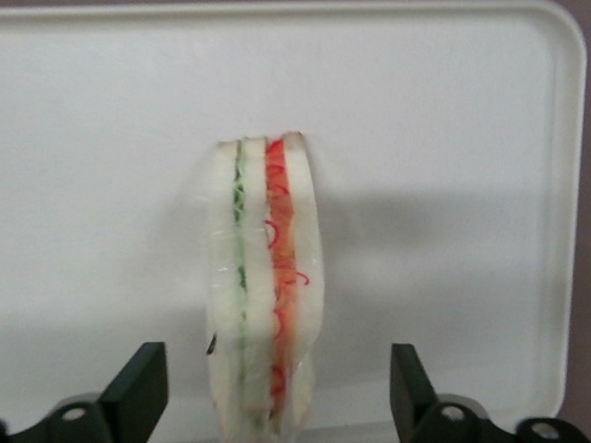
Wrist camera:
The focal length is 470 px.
3D distance between the surface at 204,394 and the surface at 235,267 (centimeters): 11.5
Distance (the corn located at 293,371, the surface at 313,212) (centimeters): Corn not found.
sandwich (x, y): 263,287
the surface at 361,152 depth (from camera) (centimeters): 25.8
depth of the cream tray located at 72,154 (centimeters): 24.8
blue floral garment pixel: No blue floral garment in view.
